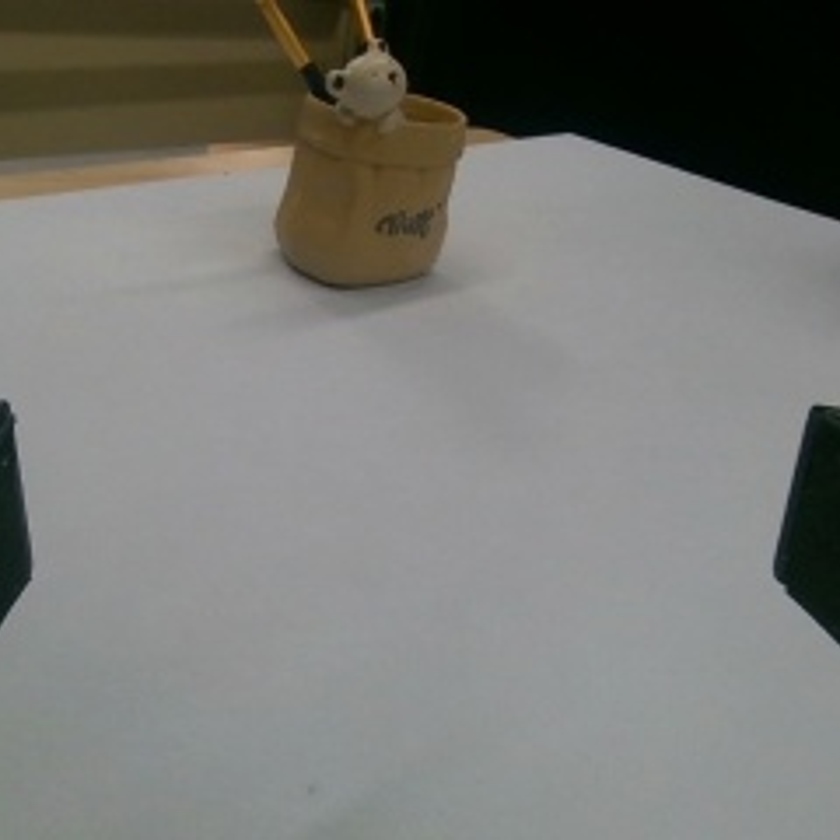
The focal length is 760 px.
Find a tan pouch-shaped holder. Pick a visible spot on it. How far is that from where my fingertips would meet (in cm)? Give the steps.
Where the fingertips would meet: pixel (389, 433), depth ≈ 11.2 cm
Tan pouch-shaped holder: pixel (362, 215), depth ≈ 34.1 cm
Forward = object depth - fingertip depth = 34.1 - 11.2 = 22.9 cm
Right of the fingertips ≈ 0.8 cm
Down from the fingertips ≈ -9.4 cm
Straight-line distance = √(forward² + right² + down²) = √(22.9² + 0.8² + (-9.4)²) = 24.8 cm
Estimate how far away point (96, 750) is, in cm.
15.9
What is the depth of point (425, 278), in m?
0.39
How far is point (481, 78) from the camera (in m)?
1.40
